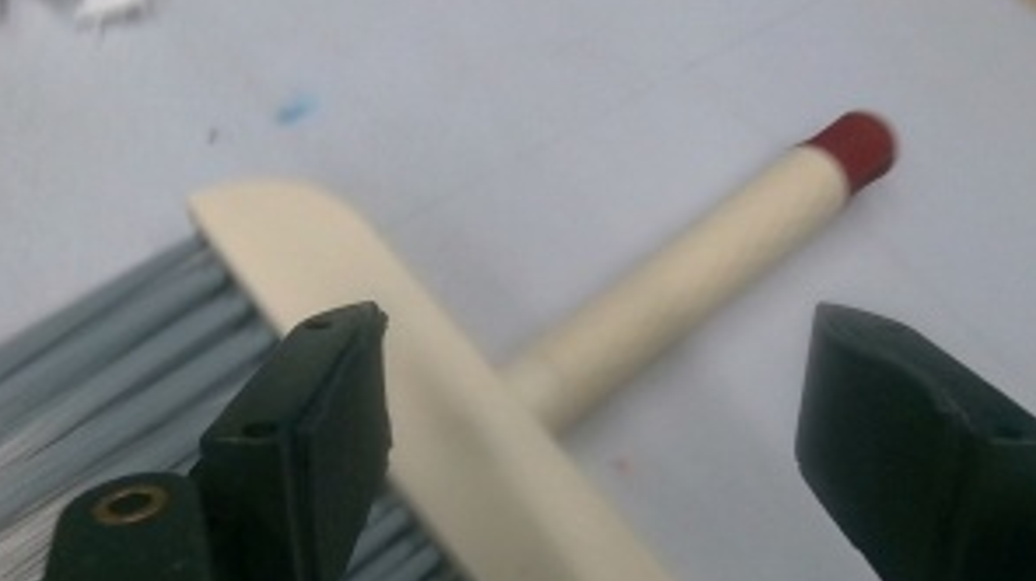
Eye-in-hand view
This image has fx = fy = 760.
[INFO] the brush handle at [642, 316] width, estimated: 0.019 meters
[INFO] the brush handle at [642, 316] camera depth: 0.188 meters
